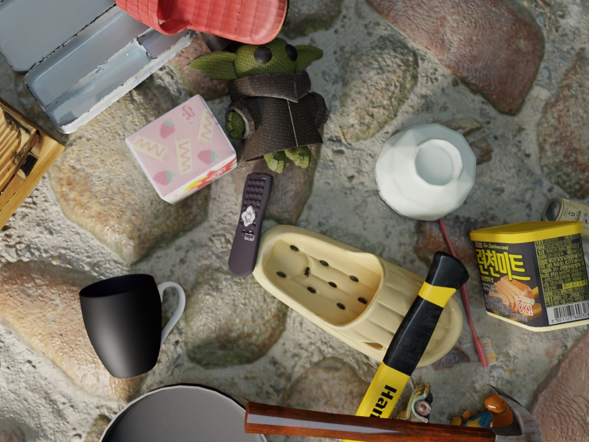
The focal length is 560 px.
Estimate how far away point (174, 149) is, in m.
0.595
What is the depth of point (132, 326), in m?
0.598
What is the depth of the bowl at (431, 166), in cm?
64.7
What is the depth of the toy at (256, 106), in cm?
63.4
